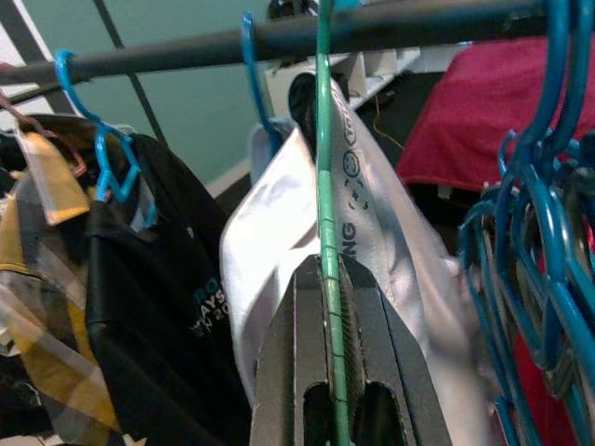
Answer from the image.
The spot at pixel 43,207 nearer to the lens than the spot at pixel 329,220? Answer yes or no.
No.
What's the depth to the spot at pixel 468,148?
That's 1078 millimeters.
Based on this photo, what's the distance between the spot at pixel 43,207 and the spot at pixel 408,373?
412 millimeters
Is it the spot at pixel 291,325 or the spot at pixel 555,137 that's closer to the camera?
That would be the spot at pixel 291,325.
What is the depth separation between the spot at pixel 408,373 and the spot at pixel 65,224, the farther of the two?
313 millimeters behind.
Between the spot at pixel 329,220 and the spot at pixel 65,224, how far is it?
373 millimeters
